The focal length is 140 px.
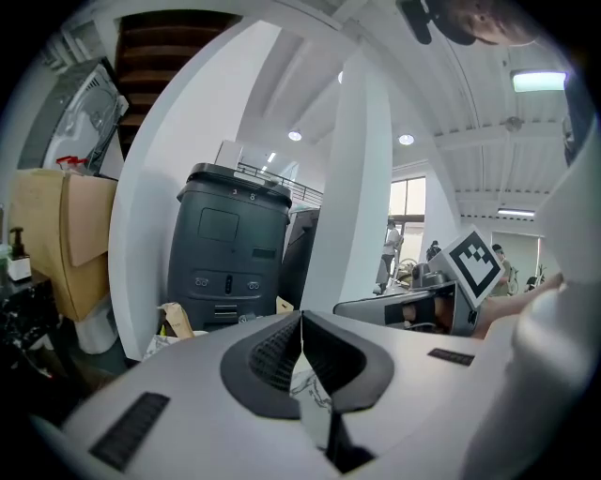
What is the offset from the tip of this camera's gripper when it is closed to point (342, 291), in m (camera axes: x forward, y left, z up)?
(0.356, -0.138, -0.121)

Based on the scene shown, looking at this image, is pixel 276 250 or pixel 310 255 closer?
pixel 276 250

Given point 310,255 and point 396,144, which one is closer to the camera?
point 310,255

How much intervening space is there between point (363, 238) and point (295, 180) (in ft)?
19.44

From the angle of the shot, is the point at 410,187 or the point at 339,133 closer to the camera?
the point at 339,133

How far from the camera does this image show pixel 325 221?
62.6 cm

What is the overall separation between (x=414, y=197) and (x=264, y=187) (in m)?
6.46

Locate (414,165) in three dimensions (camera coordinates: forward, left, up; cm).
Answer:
(425.1, -444.8, 295.0)

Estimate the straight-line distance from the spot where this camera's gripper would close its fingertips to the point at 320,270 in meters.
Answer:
0.50

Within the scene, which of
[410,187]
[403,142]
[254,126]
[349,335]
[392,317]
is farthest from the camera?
[410,187]

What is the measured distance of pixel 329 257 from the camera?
1.847 feet

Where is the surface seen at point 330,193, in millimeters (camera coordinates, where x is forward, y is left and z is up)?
(626, -137, 219)

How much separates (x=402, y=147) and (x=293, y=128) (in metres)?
4.17

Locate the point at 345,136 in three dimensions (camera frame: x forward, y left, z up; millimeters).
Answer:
(573, -215, 503)

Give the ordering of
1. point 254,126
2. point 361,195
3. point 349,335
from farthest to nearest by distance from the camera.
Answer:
point 254,126, point 361,195, point 349,335

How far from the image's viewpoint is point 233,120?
1578 millimetres

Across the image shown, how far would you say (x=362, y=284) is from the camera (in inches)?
20.08

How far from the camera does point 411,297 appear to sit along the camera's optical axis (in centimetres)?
11.2

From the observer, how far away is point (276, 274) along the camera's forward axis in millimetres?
716

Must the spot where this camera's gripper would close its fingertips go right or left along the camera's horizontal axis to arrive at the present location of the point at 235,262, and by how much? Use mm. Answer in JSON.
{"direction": "left", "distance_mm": 289}

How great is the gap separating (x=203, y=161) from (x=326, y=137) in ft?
18.20

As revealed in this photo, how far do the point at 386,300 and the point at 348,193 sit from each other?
0.47 metres

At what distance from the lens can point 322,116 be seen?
383.1 centimetres

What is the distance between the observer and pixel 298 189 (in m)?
6.01

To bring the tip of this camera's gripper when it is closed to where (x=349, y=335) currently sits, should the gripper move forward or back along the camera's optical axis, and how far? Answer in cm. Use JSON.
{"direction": "back", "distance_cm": 4.4}

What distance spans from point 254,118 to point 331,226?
5.91 metres

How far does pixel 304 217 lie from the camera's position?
3.288ft
